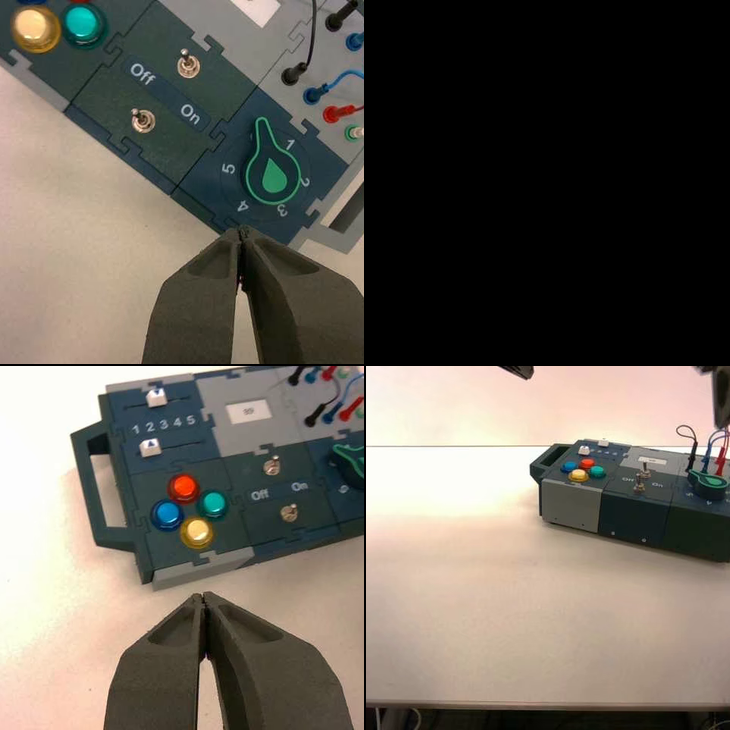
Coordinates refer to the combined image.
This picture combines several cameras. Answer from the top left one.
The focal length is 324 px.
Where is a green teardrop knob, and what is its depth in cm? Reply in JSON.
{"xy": [271, 171], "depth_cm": 23.7}
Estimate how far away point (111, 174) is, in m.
0.330
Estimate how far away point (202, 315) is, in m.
0.072
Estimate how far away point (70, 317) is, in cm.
33.3
